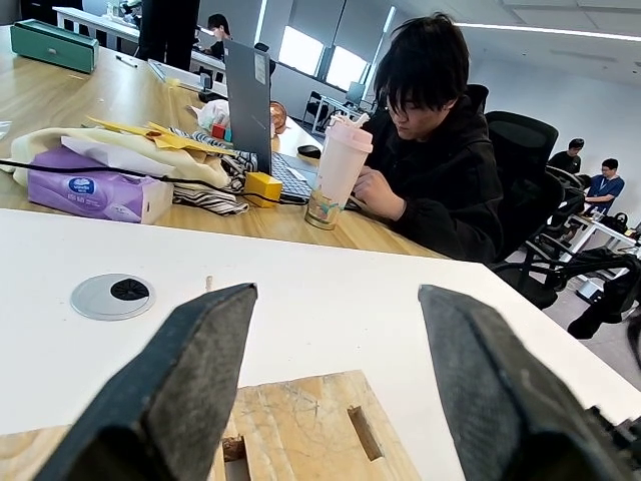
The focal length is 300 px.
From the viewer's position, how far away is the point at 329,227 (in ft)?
1.92

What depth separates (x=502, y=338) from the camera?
65mm

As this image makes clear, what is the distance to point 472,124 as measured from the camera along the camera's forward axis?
76.7 cm

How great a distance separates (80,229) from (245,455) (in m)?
0.29

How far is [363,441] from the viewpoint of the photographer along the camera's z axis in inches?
8.07

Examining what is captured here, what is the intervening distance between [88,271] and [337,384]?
9.49 inches

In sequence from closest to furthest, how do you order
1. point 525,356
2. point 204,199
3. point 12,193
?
point 525,356
point 12,193
point 204,199

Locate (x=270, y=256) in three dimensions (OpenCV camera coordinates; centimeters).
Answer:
(-7.8, -1.0, 40.1)

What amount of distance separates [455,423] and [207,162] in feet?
1.62

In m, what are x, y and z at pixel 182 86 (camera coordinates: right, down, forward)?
(-0.558, -0.671, 1.154)

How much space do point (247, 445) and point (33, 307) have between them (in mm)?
197

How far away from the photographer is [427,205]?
0.70 meters

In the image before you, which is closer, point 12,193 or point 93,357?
point 93,357

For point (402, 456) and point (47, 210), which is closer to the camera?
point (402, 456)

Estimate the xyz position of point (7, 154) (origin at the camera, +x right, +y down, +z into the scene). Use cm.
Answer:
(-42.1, -14.2, 38.9)

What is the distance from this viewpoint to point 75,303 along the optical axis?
24.2 cm

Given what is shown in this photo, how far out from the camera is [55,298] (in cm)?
23.9

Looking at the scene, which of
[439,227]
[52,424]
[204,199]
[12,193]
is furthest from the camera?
[439,227]

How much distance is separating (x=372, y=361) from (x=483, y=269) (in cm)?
47.5

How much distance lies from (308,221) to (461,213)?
0.38 metres

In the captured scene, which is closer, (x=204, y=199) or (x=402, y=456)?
(x=402, y=456)

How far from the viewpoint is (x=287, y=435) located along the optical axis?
18.3 centimetres

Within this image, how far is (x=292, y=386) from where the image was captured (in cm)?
21.2
